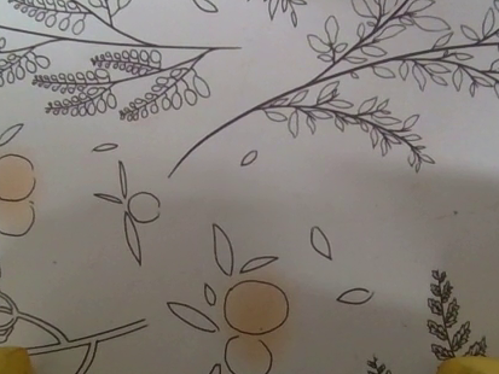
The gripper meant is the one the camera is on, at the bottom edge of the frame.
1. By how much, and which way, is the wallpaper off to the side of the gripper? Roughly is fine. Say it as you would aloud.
six millimetres left
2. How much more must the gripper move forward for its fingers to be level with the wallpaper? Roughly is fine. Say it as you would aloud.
twenty millimetres
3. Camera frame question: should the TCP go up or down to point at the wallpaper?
up
